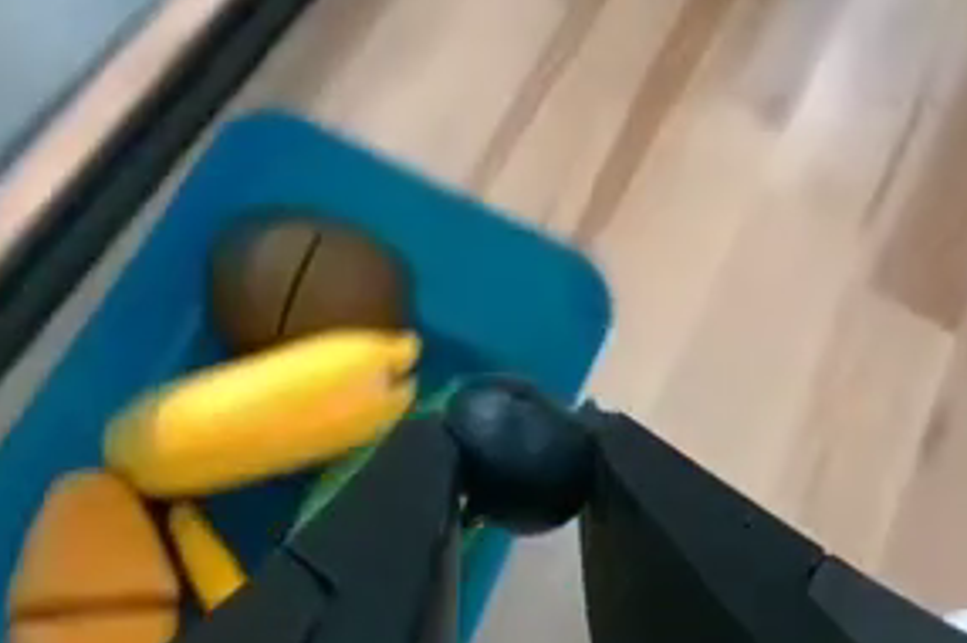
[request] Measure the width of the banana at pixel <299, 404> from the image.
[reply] 3.4 centimetres
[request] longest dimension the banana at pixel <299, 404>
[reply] 8.9 centimetres
